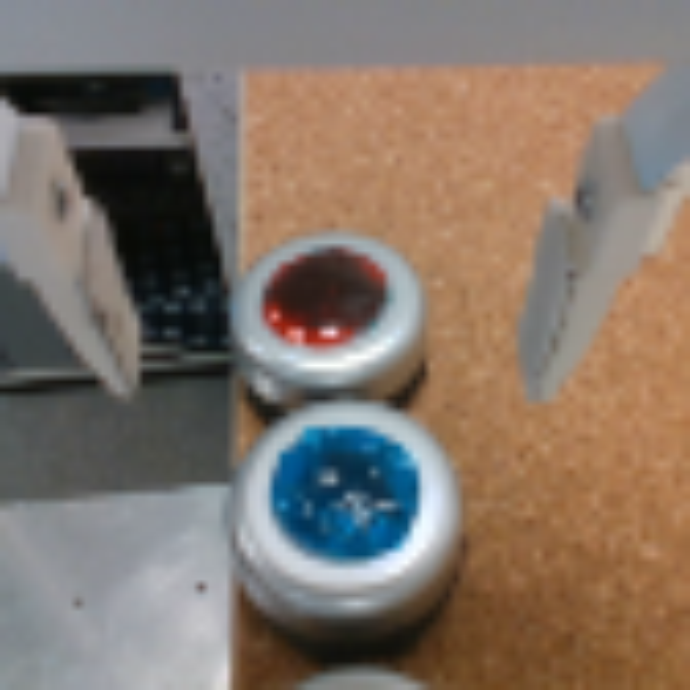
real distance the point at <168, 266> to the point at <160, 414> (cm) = 37
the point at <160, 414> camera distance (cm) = 204
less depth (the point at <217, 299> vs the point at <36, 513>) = point at <36, 513>
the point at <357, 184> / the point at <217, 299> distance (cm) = 169
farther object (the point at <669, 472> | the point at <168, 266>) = point at <168, 266>
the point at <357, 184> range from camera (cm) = 38
